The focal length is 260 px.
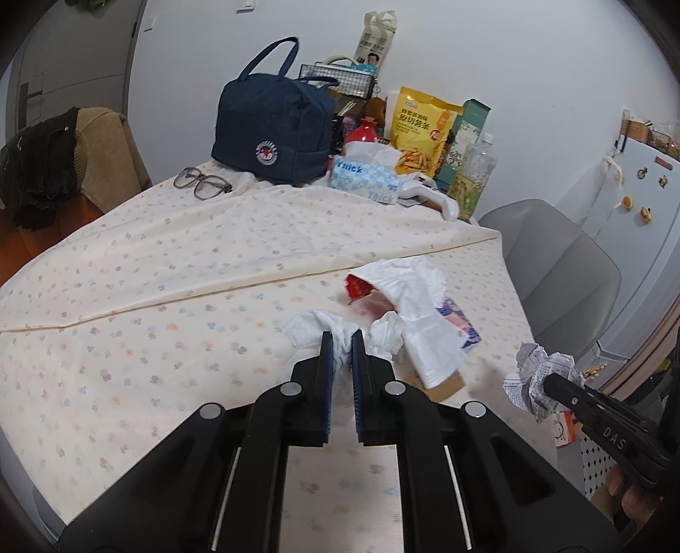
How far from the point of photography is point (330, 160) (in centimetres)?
52.5

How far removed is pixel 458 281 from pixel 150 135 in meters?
1.652

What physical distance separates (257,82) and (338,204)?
28.1 centimetres

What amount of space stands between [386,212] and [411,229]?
2.13 inches

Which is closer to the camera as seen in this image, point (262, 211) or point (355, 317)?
point (355, 317)

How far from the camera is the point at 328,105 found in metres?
0.419

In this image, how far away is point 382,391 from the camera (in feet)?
0.246

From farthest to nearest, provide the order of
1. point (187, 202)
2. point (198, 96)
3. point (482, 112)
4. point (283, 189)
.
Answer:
point (198, 96) → point (482, 112) → point (283, 189) → point (187, 202)

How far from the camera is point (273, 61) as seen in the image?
788 millimetres

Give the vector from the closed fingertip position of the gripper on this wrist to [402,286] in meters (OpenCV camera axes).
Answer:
(0.052, -0.023, 0.083)

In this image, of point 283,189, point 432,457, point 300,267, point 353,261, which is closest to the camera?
point 432,457

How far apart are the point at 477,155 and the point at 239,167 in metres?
0.532

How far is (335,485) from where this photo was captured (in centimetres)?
13.3

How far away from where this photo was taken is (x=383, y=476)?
144mm

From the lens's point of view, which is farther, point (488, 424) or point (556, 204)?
point (556, 204)

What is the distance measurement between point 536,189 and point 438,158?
1.798 ft

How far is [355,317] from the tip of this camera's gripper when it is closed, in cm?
13.1

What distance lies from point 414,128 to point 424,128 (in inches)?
1.20

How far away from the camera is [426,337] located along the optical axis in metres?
0.194

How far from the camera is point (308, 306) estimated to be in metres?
0.257

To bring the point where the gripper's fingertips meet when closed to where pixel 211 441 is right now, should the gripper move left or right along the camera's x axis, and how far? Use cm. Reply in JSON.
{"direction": "left", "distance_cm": 3.2}

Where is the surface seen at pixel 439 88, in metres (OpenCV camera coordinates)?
(0.375, -0.698, 0.752)

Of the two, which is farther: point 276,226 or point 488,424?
point 276,226

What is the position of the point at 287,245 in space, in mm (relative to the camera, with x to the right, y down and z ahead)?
(-65, -35, 323)

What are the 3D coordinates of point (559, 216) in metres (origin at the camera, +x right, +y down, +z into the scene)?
(0.628, -0.161, 0.535)

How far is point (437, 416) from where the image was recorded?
60 millimetres

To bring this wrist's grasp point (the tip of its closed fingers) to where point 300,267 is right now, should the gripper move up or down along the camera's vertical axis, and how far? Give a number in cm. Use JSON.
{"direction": "up", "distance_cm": 4.1}
